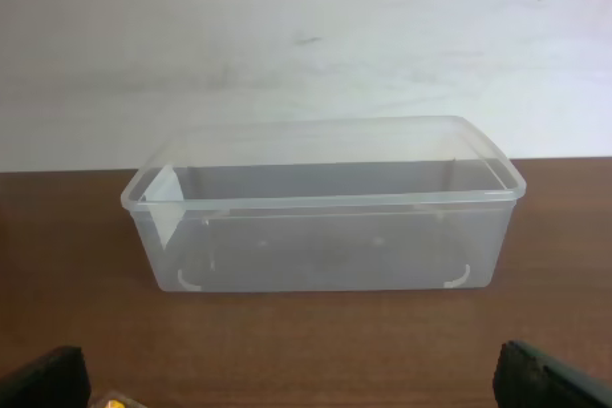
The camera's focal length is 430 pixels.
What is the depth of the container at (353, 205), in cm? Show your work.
True size ≈ 29.9 cm
Edge pixels: (125, 207), (515, 202)
Size in pixels = √((515 − 125)² + (207 − 202)²) = 390 px
Depth = focal length × true size / size in pixels = 430 × 29.9 / 390 = 33.0 cm
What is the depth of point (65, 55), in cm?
59.8
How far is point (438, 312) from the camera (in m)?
0.347
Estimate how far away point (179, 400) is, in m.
0.292
